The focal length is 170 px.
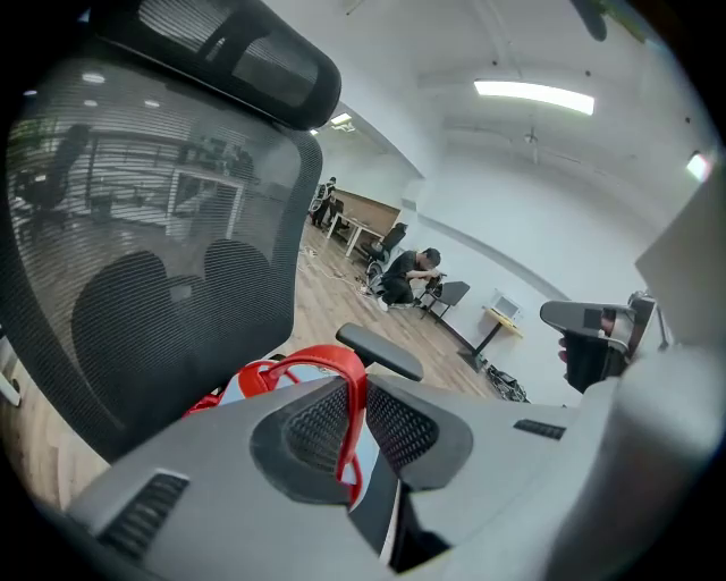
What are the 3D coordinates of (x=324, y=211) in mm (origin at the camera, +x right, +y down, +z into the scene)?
(-1075, -2307, 4666)

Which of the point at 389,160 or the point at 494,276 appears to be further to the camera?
the point at 389,160

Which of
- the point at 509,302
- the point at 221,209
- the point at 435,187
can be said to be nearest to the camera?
the point at 221,209

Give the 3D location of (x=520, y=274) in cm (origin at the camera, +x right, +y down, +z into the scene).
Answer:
(228.7, -24.2, 195.5)

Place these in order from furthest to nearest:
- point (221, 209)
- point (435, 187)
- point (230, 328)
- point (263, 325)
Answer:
point (435, 187) > point (263, 325) > point (230, 328) > point (221, 209)

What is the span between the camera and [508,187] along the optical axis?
1941mm

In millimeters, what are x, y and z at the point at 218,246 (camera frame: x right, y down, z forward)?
(-201, -62, 195)

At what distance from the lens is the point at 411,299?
226.7 cm

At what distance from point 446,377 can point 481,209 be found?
2581 mm

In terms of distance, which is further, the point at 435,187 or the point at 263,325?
the point at 435,187

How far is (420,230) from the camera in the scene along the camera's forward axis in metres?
3.216

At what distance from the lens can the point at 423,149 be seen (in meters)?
2.431

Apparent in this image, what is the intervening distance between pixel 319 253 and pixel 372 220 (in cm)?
194.6

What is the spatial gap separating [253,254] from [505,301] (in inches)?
106.27

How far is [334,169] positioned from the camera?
504.3cm

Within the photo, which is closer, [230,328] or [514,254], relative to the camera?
[230,328]

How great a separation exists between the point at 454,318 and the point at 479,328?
44.2cm

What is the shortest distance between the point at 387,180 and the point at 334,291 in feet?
11.456

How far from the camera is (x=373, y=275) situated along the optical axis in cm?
273.1

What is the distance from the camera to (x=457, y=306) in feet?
8.664

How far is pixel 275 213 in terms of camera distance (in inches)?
10.52

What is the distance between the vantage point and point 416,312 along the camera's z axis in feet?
8.884

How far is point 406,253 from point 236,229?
6.925 ft
